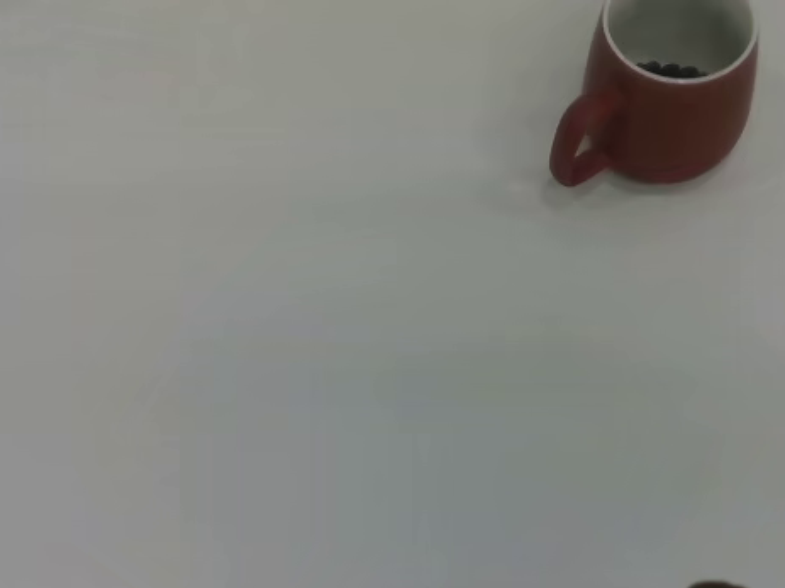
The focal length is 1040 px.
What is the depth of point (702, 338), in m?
0.554
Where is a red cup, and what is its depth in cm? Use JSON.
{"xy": [665, 94], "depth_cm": 51.7}
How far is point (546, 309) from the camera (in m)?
0.563
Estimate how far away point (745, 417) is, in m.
0.538
